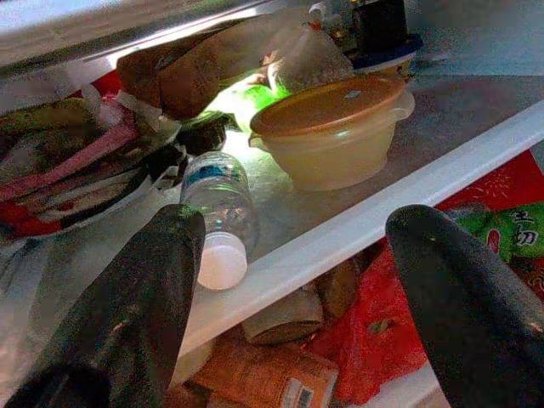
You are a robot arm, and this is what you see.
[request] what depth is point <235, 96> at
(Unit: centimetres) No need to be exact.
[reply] Its depth is about 47 cm.
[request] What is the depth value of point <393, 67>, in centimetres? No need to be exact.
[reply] That's 47 cm.
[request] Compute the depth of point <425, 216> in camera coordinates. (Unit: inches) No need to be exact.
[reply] Roughly 3 in.
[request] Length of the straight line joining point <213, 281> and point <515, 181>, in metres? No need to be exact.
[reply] 0.28 m
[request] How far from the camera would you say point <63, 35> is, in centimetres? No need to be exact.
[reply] Point <63, 35> sits about 12 cm away.
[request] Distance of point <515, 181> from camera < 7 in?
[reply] Nope
